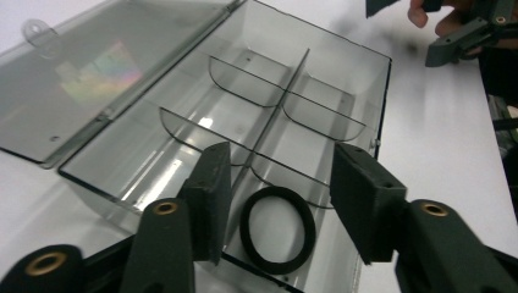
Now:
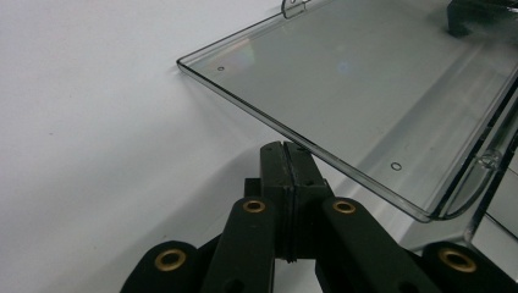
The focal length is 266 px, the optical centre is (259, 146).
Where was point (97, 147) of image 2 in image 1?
out of view
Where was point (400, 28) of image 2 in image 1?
[156, 31]
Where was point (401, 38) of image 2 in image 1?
[156, 39]
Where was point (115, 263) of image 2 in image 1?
out of view
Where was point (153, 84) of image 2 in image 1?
out of view
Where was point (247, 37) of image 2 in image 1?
out of view
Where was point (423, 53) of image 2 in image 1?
[174, 46]
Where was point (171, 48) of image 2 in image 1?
out of view
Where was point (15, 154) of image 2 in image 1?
out of view
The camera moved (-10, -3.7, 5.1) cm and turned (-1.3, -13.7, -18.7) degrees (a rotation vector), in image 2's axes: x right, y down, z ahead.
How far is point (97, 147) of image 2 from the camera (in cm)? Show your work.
Match in image 1: out of view, so can't triangulate
Depth ≈ 11.1 cm
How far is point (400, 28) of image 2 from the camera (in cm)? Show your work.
Match in image 1: (156, 31)
Lens distortion: small
Corrected for the turn = (156, 31) rotated by (1.3, 13.7, 18.7) degrees = (263, 13)
Parallax in x = 263 − 400 = -137 px
Pixels from centre = 263 − 259 = 4 px
Depth = (focal length × move right − pixels from centre × move ahead) / parallax = (266 × (-10) − 4 × 5.1) / (-137) = (-2660 − 20.4) / (-137) = -2680.4 / (-137) = 19.6 cm
